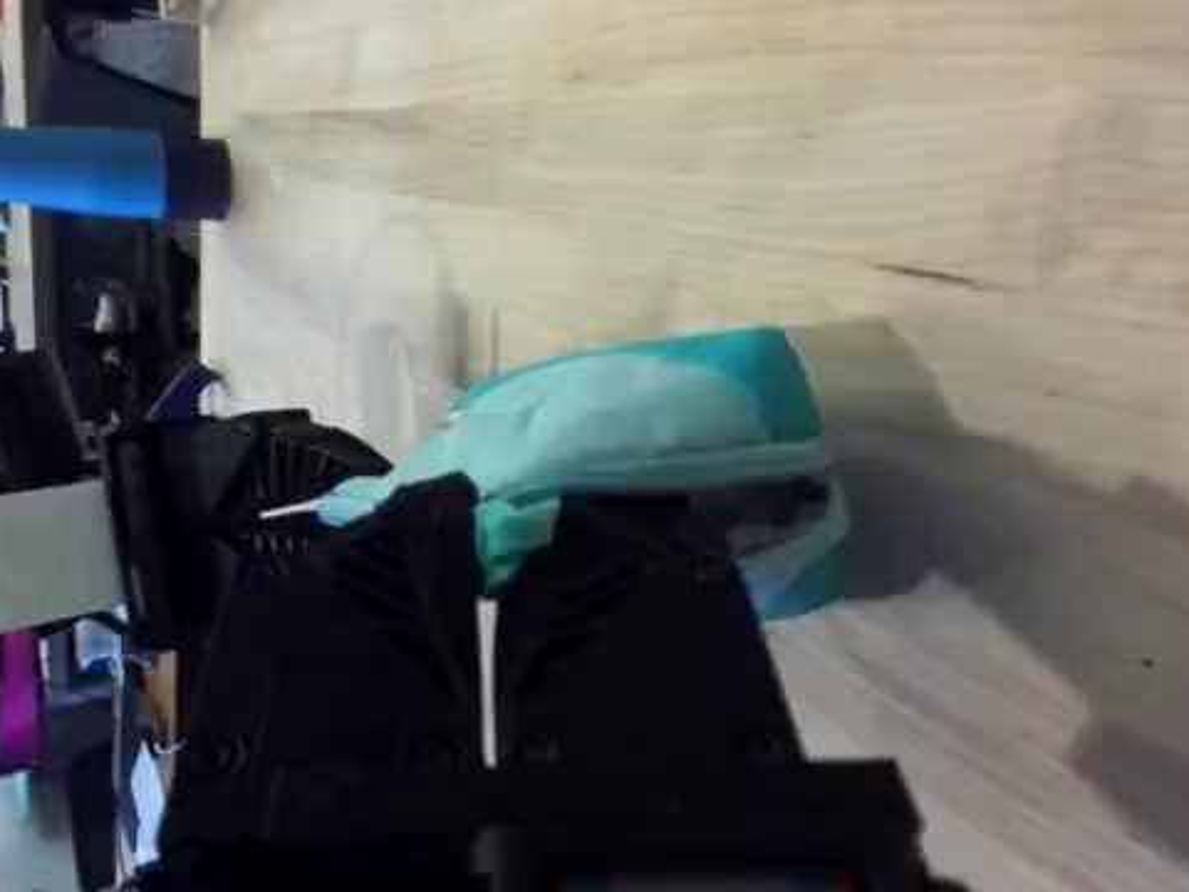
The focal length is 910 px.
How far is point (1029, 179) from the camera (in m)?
0.21
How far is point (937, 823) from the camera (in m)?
0.24
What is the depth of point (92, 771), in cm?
273.5
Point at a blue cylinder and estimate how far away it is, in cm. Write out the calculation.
Position in the image: (100, 169)
Edges: (97, 217), (102, 128)
Apparent size = sqrt((102 - 97)^2 + (217 - 128)^2) = 89 px
Real size: about 7.4 cm
Depth = focal length * real size / apparent size = 910 * 7.4 / 89 = 75.7 cm
